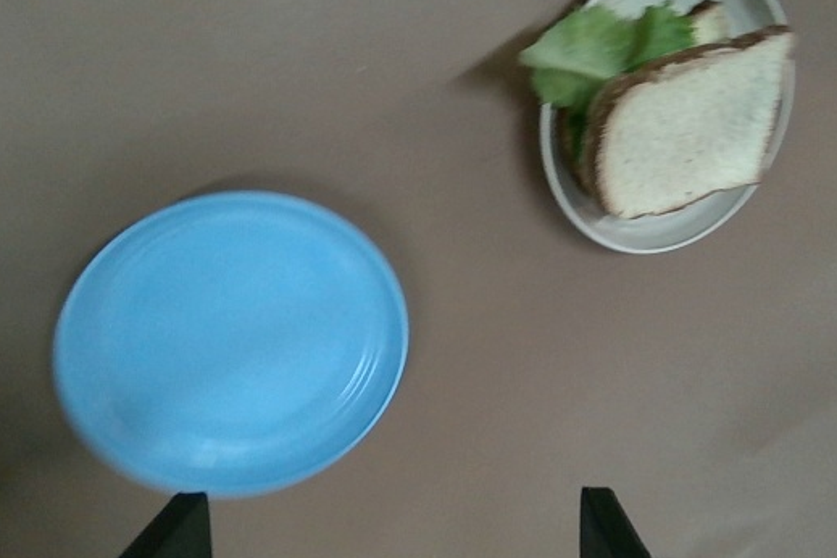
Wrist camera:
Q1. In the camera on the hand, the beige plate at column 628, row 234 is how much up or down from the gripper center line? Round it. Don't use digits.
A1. up six centimetres

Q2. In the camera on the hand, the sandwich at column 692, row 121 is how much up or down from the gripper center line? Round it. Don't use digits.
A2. up thirteen centimetres

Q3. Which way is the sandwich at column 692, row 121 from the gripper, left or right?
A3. right

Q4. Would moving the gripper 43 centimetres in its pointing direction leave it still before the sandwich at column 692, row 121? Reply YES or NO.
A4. NO

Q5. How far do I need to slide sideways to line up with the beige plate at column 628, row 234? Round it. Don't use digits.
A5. right fifteen centimetres

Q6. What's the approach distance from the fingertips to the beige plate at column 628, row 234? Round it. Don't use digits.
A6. thirty centimetres

